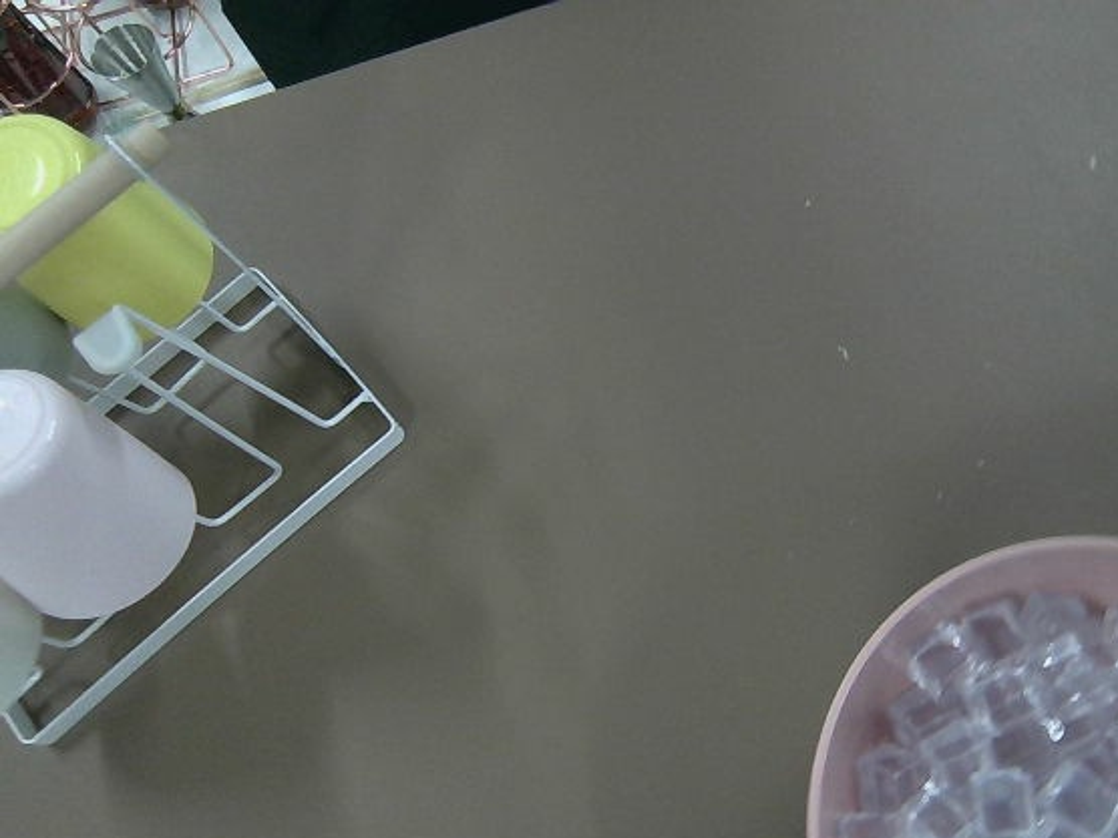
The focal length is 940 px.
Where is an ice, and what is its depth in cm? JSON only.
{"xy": [1002, 792], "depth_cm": 34.5}
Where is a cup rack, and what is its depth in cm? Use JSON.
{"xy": [288, 431], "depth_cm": 48.7}
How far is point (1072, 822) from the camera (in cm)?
33.8
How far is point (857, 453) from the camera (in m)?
0.452
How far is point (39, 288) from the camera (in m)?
0.383
